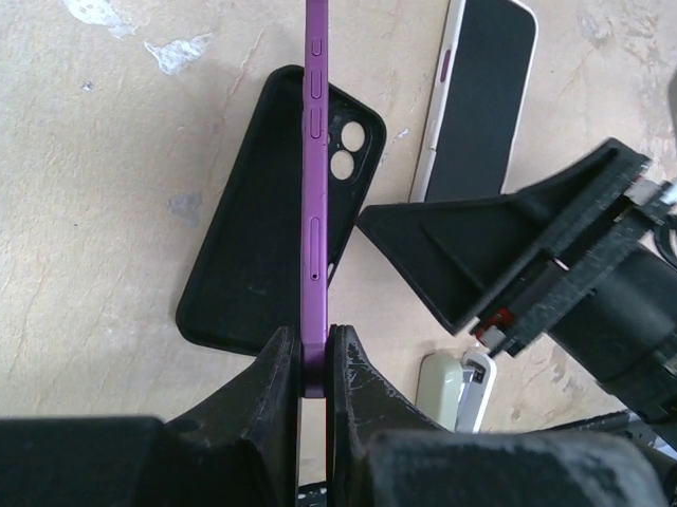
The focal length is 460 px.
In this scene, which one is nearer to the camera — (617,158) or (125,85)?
(617,158)

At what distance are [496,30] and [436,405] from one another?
253 millimetres

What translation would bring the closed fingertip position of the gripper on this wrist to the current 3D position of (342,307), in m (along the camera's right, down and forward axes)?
(0.009, 0.008, 0.139)

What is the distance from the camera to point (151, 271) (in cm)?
22.2

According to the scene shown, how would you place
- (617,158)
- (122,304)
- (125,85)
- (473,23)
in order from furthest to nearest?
(473,23) > (122,304) > (125,85) > (617,158)

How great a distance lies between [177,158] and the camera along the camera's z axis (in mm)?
216

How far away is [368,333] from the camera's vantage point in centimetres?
30.3

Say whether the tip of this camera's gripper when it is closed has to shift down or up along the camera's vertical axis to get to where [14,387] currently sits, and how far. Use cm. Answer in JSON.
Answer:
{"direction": "down", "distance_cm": 3.4}

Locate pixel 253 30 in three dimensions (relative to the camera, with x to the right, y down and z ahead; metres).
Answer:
(-0.041, -0.108, 0.220)

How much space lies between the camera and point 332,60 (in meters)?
0.245

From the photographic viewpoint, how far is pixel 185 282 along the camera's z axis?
0.232m

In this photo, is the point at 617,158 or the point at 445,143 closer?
the point at 617,158

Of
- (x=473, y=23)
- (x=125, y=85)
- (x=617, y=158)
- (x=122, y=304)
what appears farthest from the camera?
(x=473, y=23)

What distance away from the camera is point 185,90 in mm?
211

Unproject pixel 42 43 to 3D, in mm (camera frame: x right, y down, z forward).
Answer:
(-117, -83, 180)

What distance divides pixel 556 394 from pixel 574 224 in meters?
0.333

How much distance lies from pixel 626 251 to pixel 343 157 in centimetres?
15.0

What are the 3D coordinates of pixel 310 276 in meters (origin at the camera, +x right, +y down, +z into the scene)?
(-0.008, 0.006, 0.128)

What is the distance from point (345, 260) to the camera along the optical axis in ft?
0.917

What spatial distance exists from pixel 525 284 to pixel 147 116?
7.18 inches

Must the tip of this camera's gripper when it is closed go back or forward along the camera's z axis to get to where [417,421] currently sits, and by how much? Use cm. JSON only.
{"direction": "back", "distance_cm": 7.3}

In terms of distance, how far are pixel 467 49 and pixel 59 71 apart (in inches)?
8.54

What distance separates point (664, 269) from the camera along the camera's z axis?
0.607 ft

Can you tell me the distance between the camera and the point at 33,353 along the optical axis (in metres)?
0.204

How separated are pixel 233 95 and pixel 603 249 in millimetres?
179

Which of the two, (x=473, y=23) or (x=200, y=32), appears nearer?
(x=200, y=32)

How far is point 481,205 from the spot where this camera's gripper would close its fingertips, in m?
0.103
